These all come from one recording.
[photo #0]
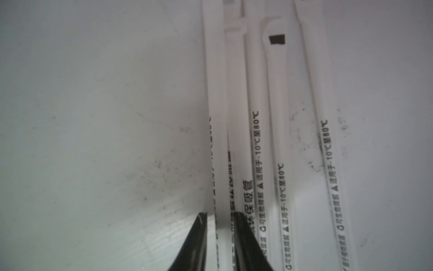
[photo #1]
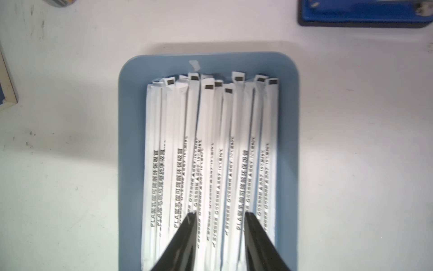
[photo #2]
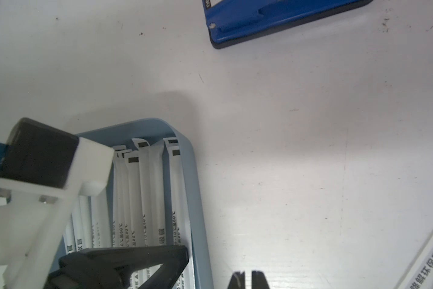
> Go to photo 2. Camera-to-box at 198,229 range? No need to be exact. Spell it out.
Nineteen centimetres.
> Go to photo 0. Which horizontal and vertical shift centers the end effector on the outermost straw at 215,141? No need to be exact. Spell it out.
Zero centimetres to the left / four centimetres up.
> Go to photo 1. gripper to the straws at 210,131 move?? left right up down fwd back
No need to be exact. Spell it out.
One centimetre to the left / one centimetre up / ten centimetres forward.
